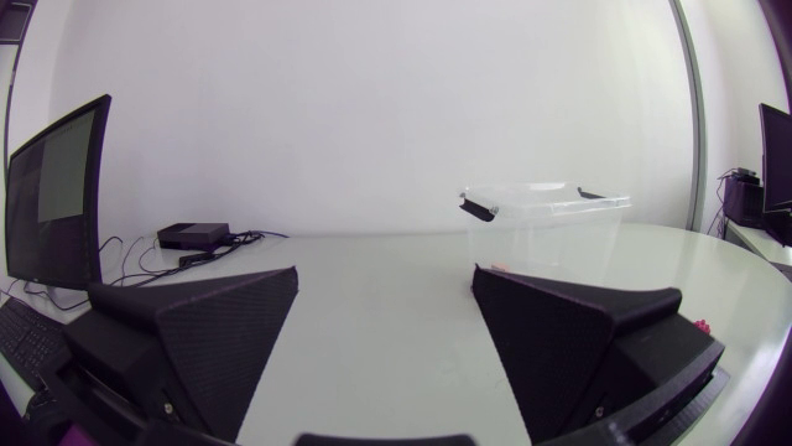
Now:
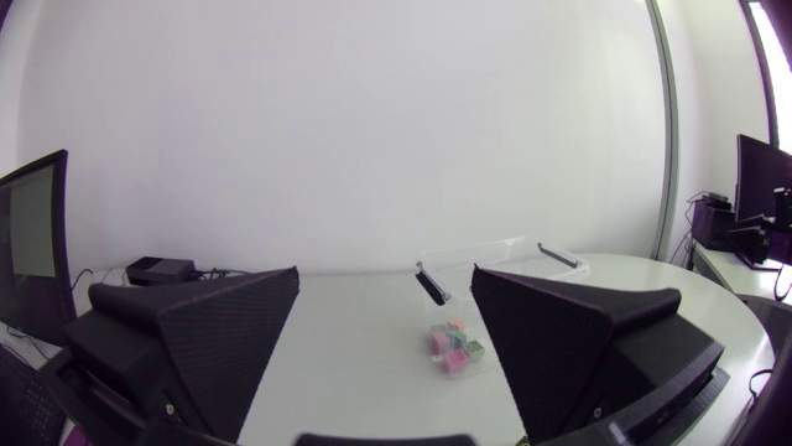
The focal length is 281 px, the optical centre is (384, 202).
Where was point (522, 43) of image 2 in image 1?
[548, 15]
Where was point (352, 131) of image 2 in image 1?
[391, 92]
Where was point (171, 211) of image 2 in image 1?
[208, 174]
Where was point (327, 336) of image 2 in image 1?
[364, 281]
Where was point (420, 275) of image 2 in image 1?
[463, 204]
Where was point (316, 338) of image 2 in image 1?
[352, 283]
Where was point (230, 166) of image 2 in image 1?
[271, 127]
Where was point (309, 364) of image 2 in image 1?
[345, 305]
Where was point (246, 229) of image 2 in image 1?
[285, 189]
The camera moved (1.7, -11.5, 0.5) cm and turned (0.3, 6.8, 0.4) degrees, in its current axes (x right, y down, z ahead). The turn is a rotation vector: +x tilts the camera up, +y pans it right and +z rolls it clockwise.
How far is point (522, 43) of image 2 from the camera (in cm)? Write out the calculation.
In image 1: (548, 15)
Lens distortion: too large to triangulate
Depth by eye: about 72.0 cm
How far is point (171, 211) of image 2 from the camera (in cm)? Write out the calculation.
In image 1: (208, 174)
Lens distortion: too large to triangulate
Depth by eye: about 72.9 cm
